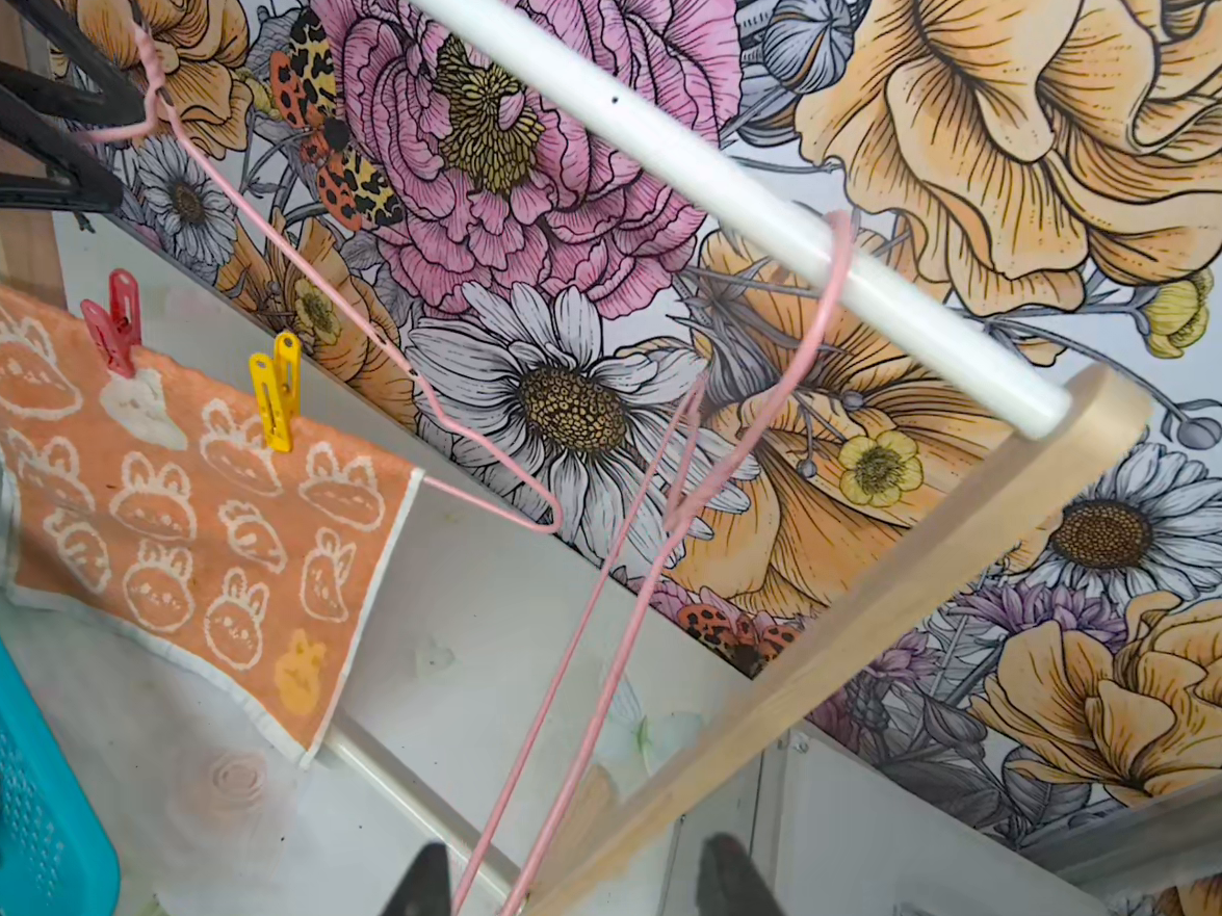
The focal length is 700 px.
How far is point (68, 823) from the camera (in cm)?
32.7
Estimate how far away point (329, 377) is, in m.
0.71
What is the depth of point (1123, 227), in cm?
38.1
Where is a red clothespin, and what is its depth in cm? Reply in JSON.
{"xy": [113, 324], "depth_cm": 33.3}
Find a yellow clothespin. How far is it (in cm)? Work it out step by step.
Pixel: (274, 372)
Edge pixels: (275, 340), (275, 449)
Span in the image = 449 − 340 = 109 px
Actual span ≈ 5.3 cm
Distance = focal length × actual span ÷ span in the image = 700 × 5.3 ÷ 109 = 34.0 cm
